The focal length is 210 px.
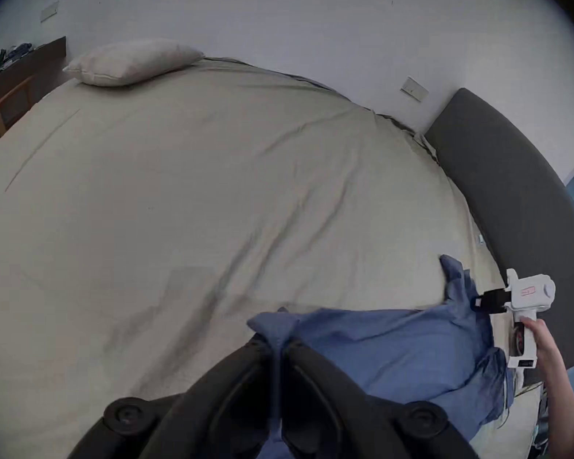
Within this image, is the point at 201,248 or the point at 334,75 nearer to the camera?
the point at 201,248

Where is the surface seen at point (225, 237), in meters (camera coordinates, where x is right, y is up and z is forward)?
(-0.075, -0.009, 0.247)

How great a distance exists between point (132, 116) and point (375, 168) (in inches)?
23.91

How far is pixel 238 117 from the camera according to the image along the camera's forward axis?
432 millimetres

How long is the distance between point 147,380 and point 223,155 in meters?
0.34

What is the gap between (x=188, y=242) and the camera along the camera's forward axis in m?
0.23

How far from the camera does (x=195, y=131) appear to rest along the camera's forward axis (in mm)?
355

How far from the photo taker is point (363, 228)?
349 millimetres

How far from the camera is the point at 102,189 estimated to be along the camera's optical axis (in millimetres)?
219

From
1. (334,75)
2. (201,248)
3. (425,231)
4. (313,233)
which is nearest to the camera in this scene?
(201,248)

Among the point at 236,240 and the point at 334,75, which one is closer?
the point at 236,240

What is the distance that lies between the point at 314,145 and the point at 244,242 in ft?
1.05

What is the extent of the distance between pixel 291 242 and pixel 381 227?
0.20m

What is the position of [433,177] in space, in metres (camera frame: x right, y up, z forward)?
(0.619, 0.229, 0.724)

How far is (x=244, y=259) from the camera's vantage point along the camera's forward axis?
9.44 inches

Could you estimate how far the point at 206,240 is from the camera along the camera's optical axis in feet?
0.77

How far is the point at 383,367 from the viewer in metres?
0.19

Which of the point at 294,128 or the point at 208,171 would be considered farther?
the point at 294,128

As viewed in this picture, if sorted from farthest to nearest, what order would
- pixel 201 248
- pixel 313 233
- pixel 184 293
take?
pixel 313 233, pixel 201 248, pixel 184 293

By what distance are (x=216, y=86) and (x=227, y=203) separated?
0.50 m

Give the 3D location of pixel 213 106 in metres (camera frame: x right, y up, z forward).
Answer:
(-0.177, 0.309, 0.437)

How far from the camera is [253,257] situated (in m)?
0.24

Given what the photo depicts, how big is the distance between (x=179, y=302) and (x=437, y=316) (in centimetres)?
37.0
